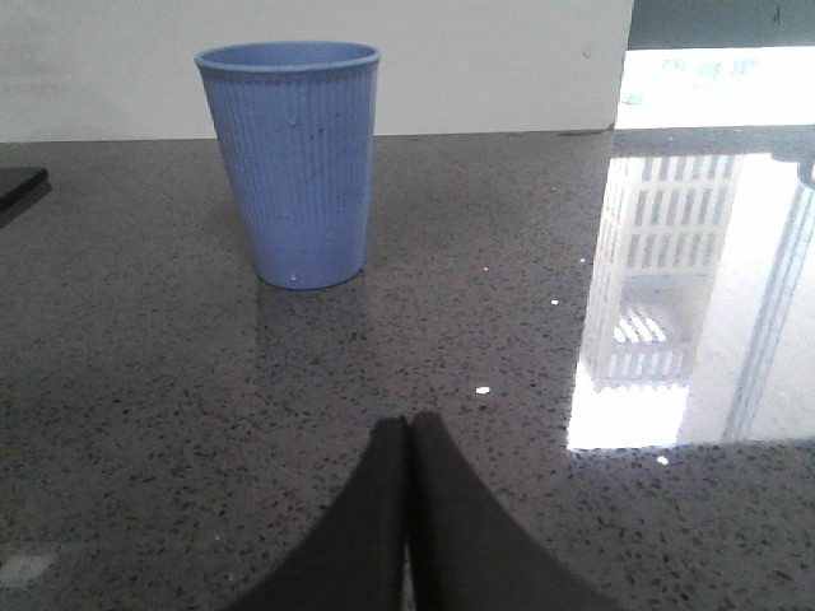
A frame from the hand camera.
Before the grasp: does the pale-blue ribbed cup fit within a 2.8 cm grip aperture?
A. Yes
B. No
-> B.
What's the real length of the pale-blue ribbed cup, longest dimension?
A. 12.0 cm
B. 5.8 cm
-> A.
How far from the camera would you say the pale-blue ribbed cup is?
A. 13.3 cm
B. 6.8 cm
C. 51.2 cm
D. 26.1 cm
-> D.
